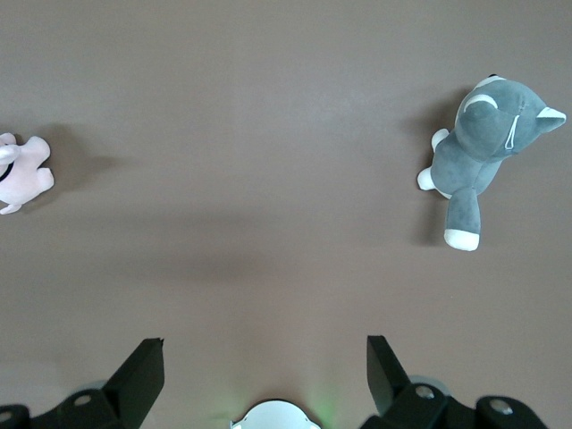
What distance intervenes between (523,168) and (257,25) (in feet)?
1.784

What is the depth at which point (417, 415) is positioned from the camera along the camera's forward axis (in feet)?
0.309

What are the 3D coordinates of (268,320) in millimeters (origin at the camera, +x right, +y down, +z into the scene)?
(-39, 207, 683)

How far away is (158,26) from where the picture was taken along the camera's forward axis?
1.921 ft

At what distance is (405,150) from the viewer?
2.056 feet

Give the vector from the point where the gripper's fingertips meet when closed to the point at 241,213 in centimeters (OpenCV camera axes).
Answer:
(-7.5, -6.5, 48.1)

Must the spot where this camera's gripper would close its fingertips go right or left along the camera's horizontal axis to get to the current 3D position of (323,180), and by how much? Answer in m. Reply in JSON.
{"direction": "right", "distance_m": 0.077}

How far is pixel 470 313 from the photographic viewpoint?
2.250 ft

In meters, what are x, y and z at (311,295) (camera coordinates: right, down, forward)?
(0.046, 0.155, 0.675)

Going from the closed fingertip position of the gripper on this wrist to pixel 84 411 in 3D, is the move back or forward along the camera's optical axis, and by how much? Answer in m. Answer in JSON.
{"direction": "back", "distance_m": 0.066}

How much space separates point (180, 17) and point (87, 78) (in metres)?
0.195

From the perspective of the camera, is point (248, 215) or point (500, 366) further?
point (500, 366)

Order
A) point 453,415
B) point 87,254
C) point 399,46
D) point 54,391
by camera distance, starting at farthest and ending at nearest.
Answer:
point 54,391
point 87,254
point 399,46
point 453,415

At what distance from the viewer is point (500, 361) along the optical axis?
70.5cm

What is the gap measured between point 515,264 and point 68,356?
908mm

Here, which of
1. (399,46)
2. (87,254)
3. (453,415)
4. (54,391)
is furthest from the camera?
(54,391)

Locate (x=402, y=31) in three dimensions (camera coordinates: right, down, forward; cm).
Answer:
(19.7, -31.7, 59.1)

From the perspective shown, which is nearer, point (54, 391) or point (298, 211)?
point (298, 211)

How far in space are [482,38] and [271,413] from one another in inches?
31.34

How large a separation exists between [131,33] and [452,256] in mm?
708

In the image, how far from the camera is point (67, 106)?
607 mm

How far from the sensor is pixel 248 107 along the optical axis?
611 mm

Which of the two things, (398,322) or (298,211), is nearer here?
(298,211)

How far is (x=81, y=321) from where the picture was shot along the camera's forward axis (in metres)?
0.680

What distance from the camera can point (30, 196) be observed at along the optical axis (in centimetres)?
59.6

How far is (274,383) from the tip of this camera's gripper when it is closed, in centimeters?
61.5

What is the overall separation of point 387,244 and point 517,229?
0.250 metres
